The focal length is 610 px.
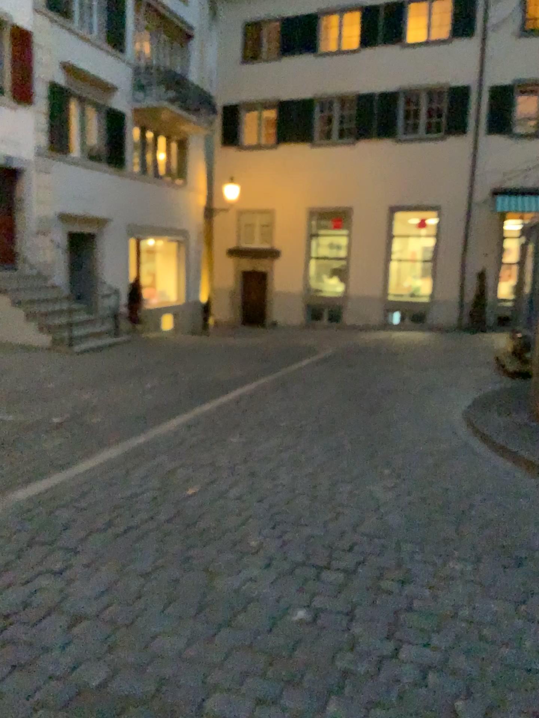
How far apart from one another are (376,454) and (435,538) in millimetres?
1519

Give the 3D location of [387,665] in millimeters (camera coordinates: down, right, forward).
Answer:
(1125, 426, 2172)

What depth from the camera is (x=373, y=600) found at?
261 cm

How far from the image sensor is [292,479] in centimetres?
414

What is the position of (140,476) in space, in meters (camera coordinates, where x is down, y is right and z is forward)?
(0.85, -0.86, 4.09)

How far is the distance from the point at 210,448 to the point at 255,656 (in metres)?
2.70

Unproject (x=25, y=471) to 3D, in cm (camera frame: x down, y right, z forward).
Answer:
(81, -164, 409)

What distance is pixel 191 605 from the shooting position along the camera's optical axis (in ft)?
8.22

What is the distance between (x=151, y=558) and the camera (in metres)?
2.92

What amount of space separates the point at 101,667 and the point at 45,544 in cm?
108

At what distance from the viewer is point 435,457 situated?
4.75m

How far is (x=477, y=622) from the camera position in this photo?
247 centimetres

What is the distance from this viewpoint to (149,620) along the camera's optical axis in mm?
2396

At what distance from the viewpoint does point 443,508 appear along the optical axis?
3.72m

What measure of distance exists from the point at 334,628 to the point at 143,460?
2409mm

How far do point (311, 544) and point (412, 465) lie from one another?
5.36 ft

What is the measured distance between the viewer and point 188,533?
10.6ft
